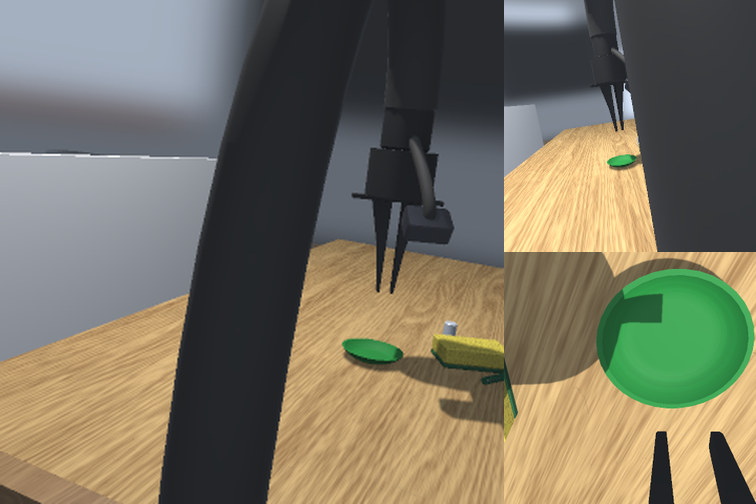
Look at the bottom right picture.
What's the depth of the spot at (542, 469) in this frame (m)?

0.268 m

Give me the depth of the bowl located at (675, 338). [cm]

20.4 cm

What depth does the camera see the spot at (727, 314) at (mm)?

191 mm

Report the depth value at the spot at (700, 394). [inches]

8.4 in

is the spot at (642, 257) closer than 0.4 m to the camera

yep

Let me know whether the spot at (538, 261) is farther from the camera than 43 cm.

nope

